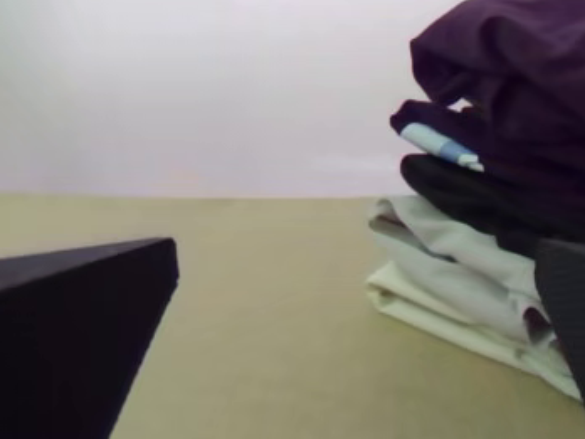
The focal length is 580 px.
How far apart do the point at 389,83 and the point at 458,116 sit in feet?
1.084

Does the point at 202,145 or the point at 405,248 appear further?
the point at 202,145

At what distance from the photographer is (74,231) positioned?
618 millimetres

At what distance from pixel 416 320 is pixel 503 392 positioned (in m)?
0.085

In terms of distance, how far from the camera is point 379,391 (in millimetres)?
311

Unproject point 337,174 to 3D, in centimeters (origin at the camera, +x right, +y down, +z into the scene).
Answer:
(5.7, -5.8, 73.4)

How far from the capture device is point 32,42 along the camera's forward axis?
847 mm

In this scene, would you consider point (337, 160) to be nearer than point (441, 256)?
No

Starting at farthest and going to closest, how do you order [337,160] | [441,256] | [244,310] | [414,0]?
[337,160]
[414,0]
[244,310]
[441,256]

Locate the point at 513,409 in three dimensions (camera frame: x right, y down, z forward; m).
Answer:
(0.109, 0.102, 0.271)

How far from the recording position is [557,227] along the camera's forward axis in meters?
0.275

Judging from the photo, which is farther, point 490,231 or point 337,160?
point 337,160

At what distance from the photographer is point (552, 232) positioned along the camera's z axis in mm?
283

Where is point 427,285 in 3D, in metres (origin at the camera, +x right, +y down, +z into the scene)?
(0.080, 0.041, 0.341)

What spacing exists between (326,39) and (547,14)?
0.417m

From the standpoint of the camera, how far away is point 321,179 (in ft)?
2.446

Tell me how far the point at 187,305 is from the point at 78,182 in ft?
1.852

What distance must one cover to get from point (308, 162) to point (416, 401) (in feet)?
1.578

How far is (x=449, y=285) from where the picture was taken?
324 millimetres

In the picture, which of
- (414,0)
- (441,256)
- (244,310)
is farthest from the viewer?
(414,0)

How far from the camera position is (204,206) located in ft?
2.094

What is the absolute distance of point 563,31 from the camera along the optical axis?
10.06 inches

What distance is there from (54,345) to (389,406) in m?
0.253
